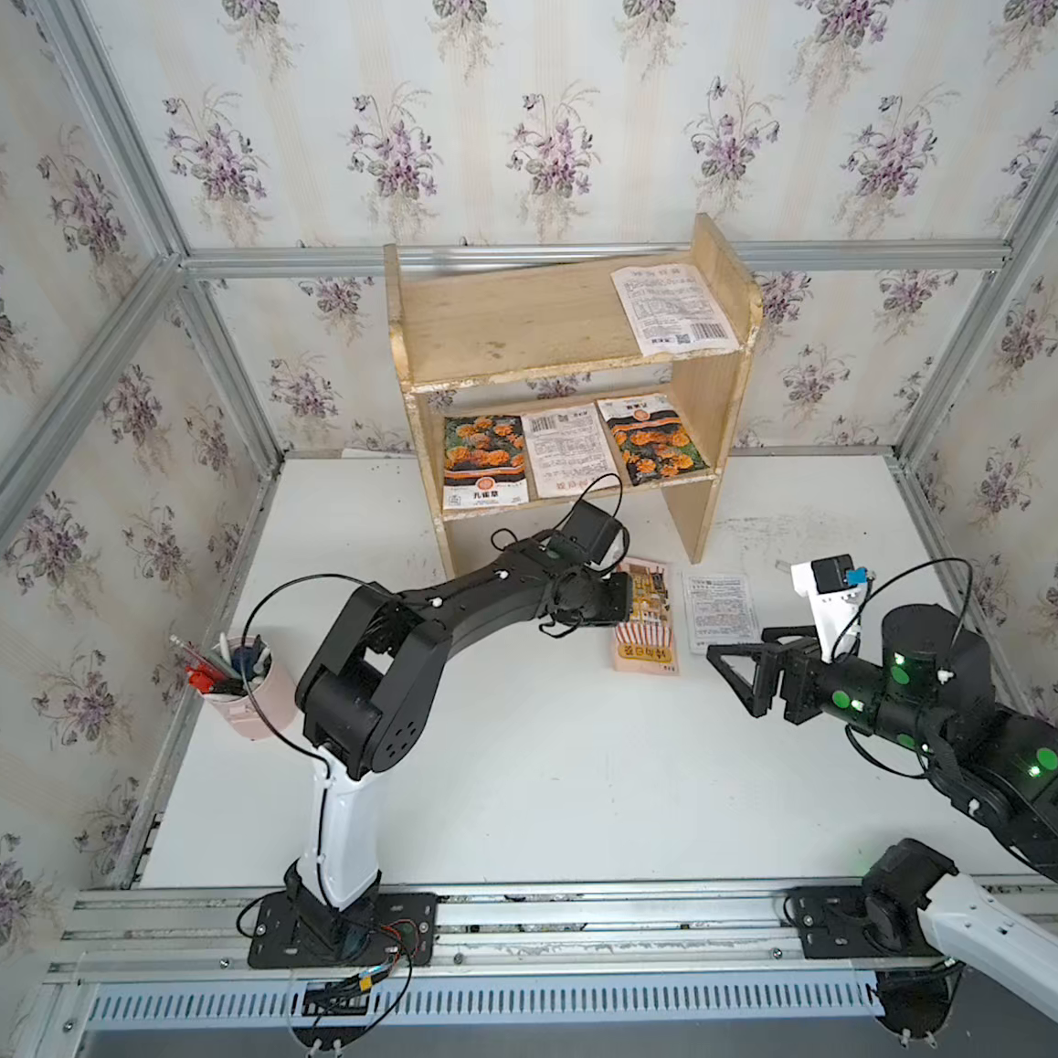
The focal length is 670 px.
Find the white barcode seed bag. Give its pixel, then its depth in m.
(665, 305), 0.782 m
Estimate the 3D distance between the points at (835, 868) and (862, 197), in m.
0.881
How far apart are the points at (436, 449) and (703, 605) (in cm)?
46.4
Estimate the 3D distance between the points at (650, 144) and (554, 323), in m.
0.314
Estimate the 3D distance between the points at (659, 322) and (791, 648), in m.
0.389
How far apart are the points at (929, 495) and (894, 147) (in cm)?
61.3
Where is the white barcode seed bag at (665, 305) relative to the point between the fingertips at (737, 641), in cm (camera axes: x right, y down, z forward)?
-5.9, -37.5, 10.2
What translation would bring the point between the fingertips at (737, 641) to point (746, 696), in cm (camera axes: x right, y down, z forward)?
-1.3, 3.3, -8.3
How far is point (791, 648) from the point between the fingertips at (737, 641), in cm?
10.1
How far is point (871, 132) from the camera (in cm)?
87.0
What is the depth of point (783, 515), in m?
1.141
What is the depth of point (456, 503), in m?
0.874
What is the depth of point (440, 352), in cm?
73.5
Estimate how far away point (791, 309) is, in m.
1.071
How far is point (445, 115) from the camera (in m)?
0.848
